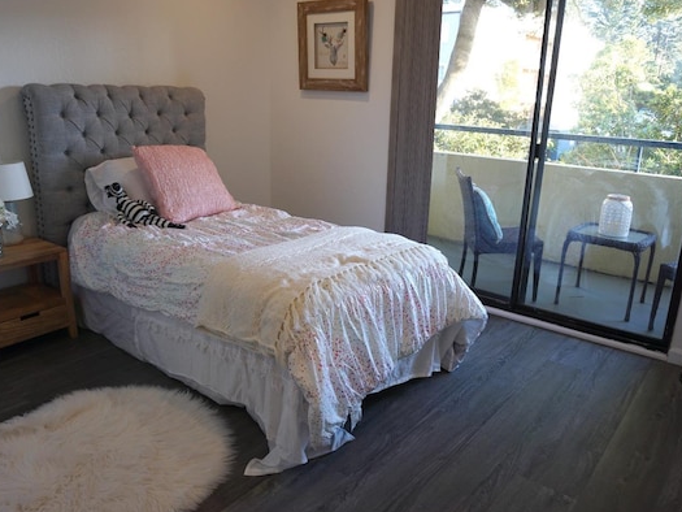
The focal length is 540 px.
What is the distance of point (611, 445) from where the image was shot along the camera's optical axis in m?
2.22

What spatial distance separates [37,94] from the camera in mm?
2907

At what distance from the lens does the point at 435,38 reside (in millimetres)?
3365

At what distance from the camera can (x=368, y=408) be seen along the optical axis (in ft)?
8.03

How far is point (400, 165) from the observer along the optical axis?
370 centimetres

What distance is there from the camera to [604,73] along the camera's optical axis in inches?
115

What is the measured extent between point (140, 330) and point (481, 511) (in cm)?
183

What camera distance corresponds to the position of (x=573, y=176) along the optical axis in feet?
10.4

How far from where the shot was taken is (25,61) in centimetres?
298

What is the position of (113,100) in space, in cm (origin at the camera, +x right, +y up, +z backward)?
(-137, 94, -328)

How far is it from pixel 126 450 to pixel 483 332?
2098mm

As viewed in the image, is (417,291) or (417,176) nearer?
(417,291)

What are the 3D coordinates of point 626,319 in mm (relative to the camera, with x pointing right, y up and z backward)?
(1725, -380, -3203)

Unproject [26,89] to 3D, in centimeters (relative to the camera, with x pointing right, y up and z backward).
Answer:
(-168, 90, -293)

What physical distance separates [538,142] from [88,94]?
266 cm

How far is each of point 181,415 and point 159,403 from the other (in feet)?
0.48

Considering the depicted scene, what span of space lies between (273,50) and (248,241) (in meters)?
2.19

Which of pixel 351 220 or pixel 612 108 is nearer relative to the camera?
pixel 612 108

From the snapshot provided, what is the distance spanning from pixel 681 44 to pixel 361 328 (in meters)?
2.19

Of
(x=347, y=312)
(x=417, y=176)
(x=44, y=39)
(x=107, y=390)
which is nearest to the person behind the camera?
(x=347, y=312)

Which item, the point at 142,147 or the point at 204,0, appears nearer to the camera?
the point at 142,147

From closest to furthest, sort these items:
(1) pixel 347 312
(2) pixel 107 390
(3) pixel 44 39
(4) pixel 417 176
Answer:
(1) pixel 347 312 → (2) pixel 107 390 → (3) pixel 44 39 → (4) pixel 417 176

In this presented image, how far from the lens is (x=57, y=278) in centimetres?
318
